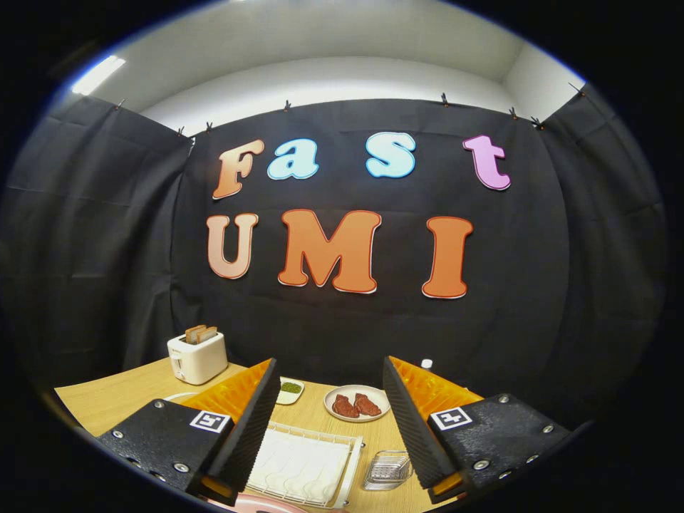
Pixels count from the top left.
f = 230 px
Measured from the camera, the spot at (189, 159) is 100 centimeters away.
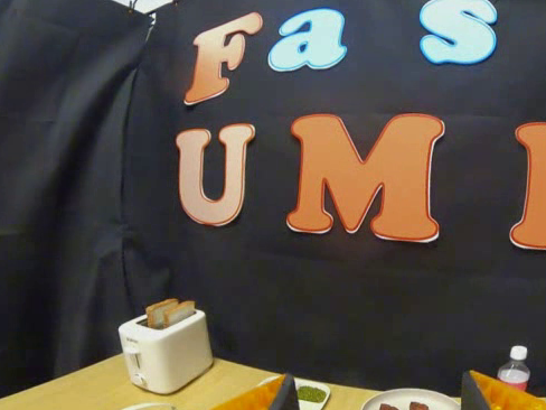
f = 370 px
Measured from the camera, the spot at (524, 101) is 58 centimeters away.
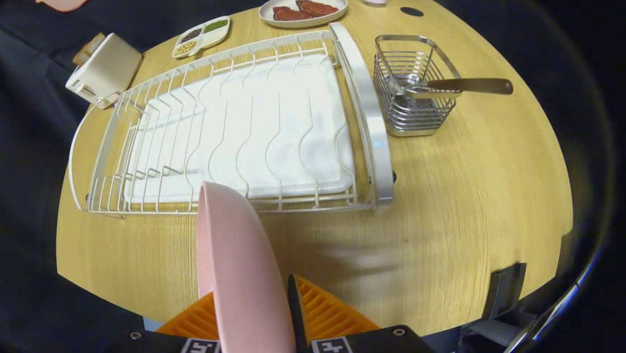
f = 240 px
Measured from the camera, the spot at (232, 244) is 9 centimeters away.
